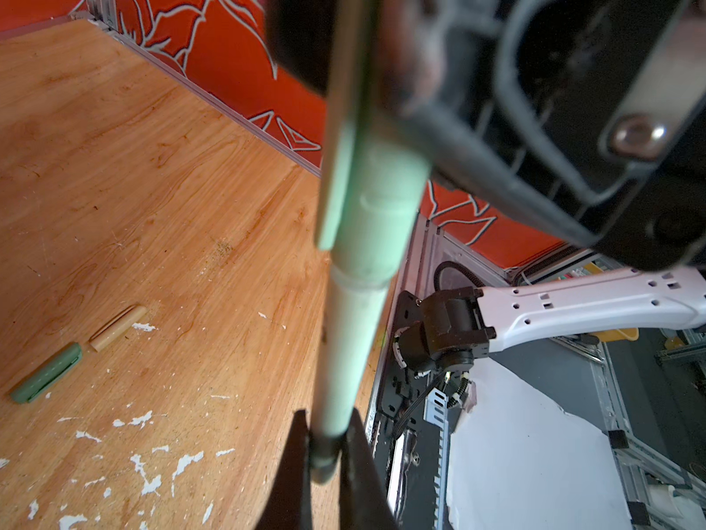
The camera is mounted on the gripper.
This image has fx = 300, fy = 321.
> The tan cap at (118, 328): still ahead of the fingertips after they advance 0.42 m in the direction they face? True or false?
False
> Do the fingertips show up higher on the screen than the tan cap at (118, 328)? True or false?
False
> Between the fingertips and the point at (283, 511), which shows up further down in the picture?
The point at (283, 511)
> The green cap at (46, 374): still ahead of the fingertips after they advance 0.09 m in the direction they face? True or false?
True
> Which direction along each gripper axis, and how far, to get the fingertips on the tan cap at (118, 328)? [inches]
Left: 8.4 in; down: 4.7 in; forward: 7.4 in
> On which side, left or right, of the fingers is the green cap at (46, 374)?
Left
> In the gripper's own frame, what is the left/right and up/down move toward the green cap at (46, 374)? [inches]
Left: 9.9 in; down: 5.0 in
